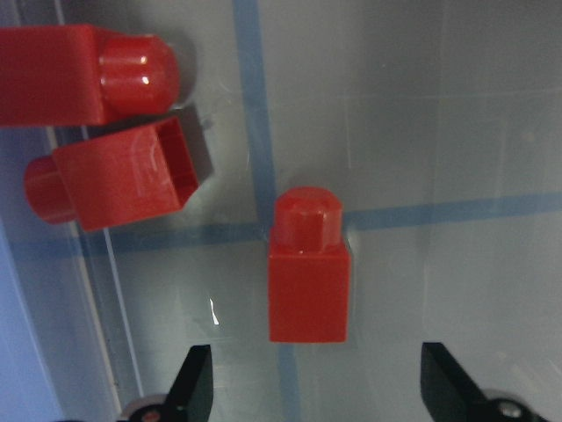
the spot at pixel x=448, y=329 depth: 202 mm
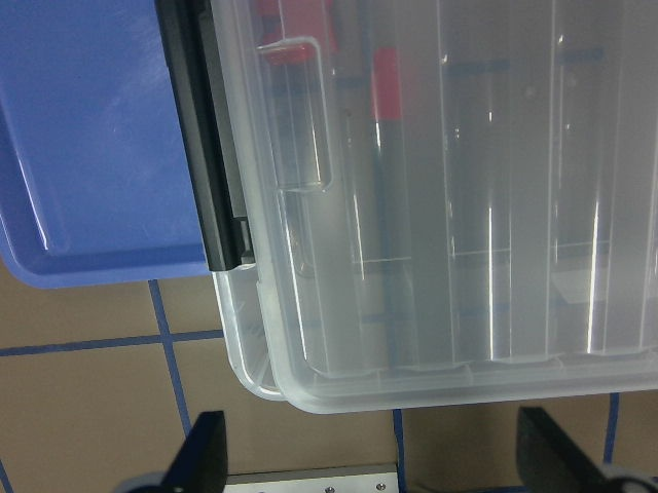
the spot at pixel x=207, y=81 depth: 259 mm
